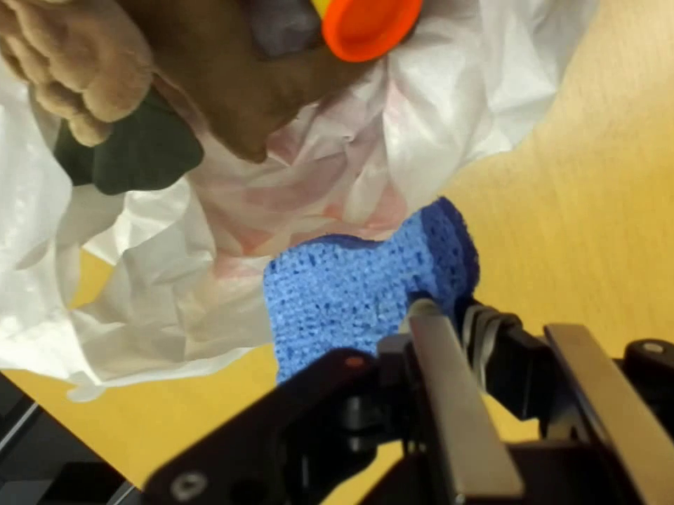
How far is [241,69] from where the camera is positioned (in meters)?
0.26

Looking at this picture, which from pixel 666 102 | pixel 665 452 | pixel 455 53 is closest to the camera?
pixel 665 452

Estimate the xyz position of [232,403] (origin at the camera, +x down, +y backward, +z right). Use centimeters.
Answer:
(17.2, -58.7, -11.8)

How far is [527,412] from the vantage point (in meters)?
0.12

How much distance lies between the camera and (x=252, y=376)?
0.55 meters

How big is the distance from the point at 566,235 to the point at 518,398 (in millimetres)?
267

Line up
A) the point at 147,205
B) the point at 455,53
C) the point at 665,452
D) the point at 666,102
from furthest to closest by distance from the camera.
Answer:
1. the point at 147,205
2. the point at 666,102
3. the point at 455,53
4. the point at 665,452

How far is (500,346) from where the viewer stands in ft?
0.45

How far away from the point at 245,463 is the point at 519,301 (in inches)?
14.30

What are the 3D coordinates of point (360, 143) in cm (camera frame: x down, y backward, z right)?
(-6.6, -31.1, 1.4)

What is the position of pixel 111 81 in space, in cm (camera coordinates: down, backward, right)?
(-7.3, -22.4, -9.6)

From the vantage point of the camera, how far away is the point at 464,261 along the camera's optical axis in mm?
164

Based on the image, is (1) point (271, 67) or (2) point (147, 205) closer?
(1) point (271, 67)

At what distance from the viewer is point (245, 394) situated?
57.0 cm

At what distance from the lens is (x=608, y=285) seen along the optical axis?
0.38 meters

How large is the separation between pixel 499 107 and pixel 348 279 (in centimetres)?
13.9

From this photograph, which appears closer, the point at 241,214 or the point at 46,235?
the point at 46,235

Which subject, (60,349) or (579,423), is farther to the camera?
(60,349)

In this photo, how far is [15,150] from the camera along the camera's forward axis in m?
0.27

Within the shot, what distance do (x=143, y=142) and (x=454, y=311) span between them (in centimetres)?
21.2

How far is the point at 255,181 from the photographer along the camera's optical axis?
34.9cm

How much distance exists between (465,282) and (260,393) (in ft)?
1.44
